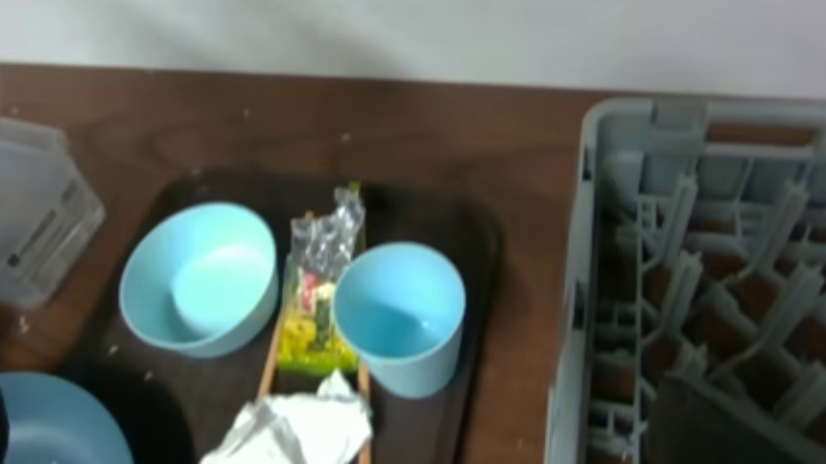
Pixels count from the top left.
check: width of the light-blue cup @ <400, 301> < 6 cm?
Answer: no
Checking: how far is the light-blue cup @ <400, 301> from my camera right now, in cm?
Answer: 40.7
